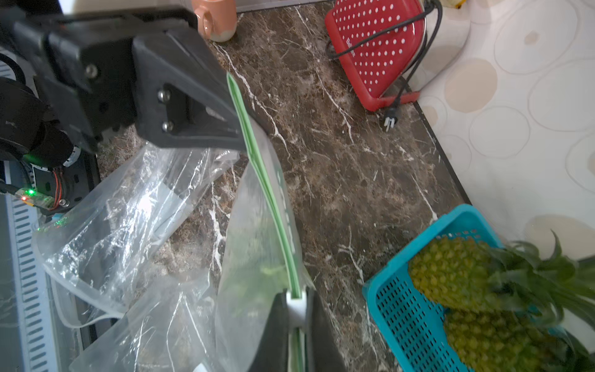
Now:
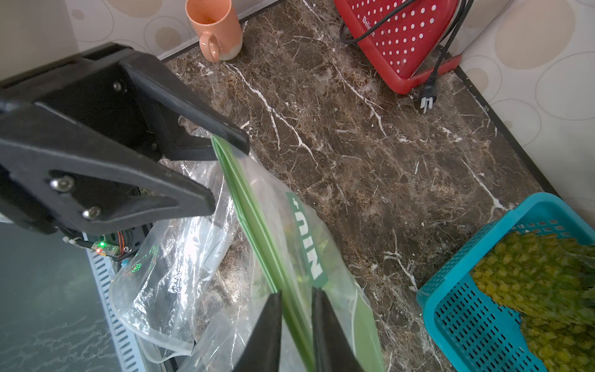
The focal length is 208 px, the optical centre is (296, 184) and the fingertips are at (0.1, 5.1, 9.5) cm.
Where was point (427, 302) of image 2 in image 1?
[370, 287]
